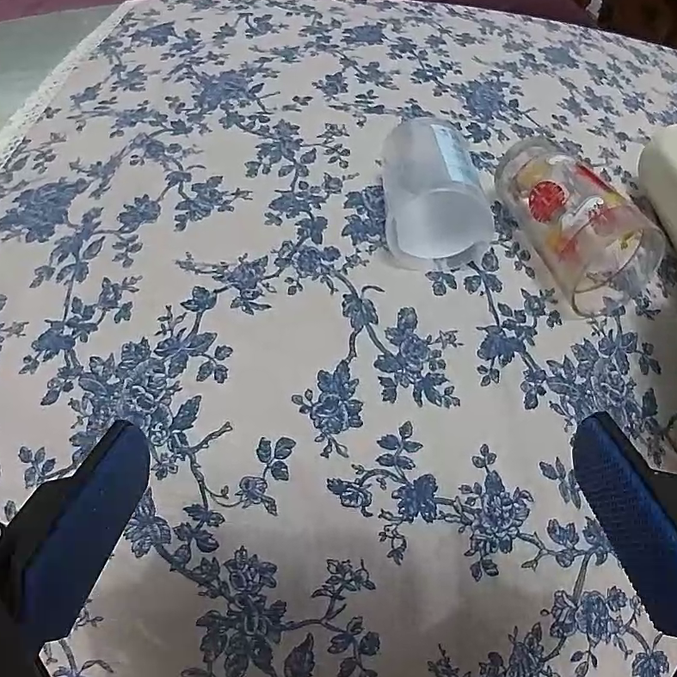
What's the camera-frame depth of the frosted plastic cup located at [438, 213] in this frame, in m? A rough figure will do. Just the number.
0.28
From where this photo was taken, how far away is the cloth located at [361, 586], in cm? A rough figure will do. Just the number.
18
